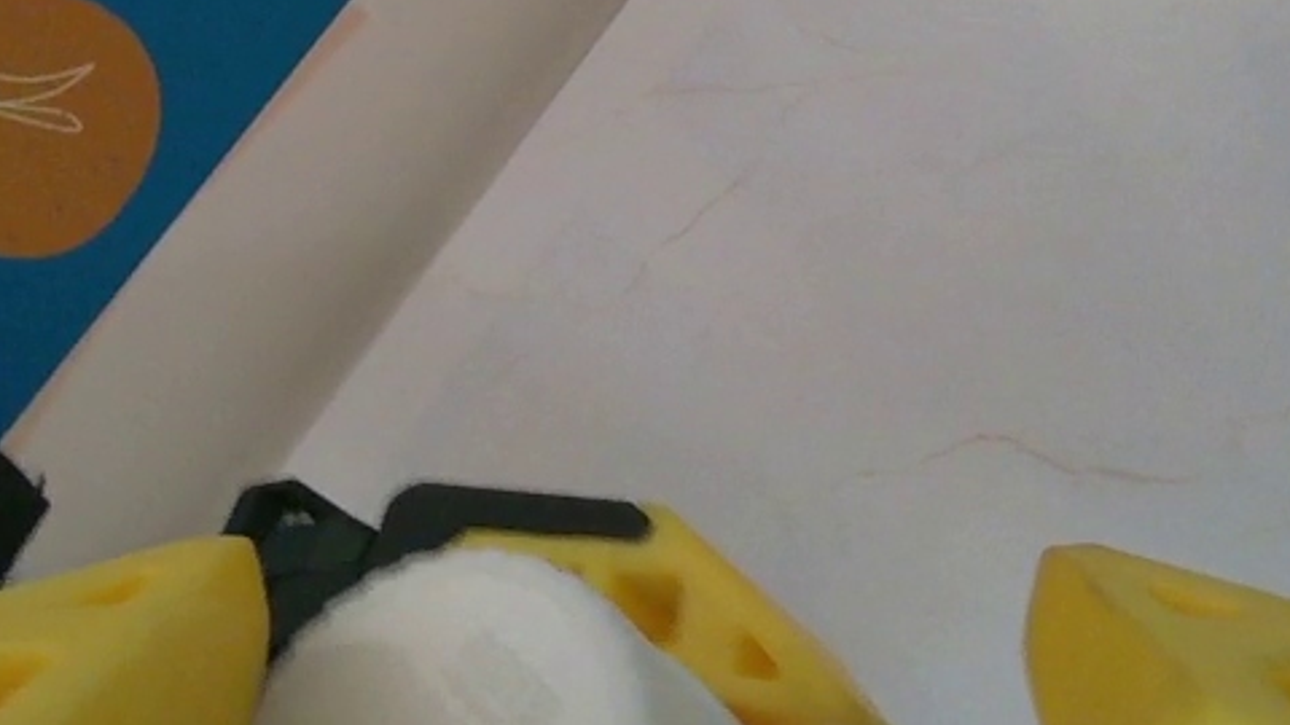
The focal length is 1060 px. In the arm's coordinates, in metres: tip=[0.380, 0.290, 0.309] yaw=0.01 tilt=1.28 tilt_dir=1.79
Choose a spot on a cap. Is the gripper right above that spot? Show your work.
Cap: pixel (490, 699)
Going straight down, the gripper lands at: (646, 591)
Error right in the picture ~ -0.006 m
Error up in the picture ~ -0.012 m
Picture right, in the arm's axes = (cos(yaw), sin(yaw)) = (cos(0.01), sin(0.01)) = (1.000, 0.010)
Picture up, in the arm's axes = (-sin(yaw), cos(yaw)) = (-0.010, 1.000)
Move = error right * picture right + error up * picture up = -0.006 * (1.000, 0.010) + (-0.012) * (-0.010, 1.000) = (-0.006, -0.012) m
Goal = tip + move = (0.380, 0.290) + (-0.006, -0.012) = (0.374, 0.278) m
Length of the move = sqrt((-0.006)**2 + (-0.012)**2) = 0.013 m
Lined up (within 0.02 m)? 0.013 < 0.02, so yes
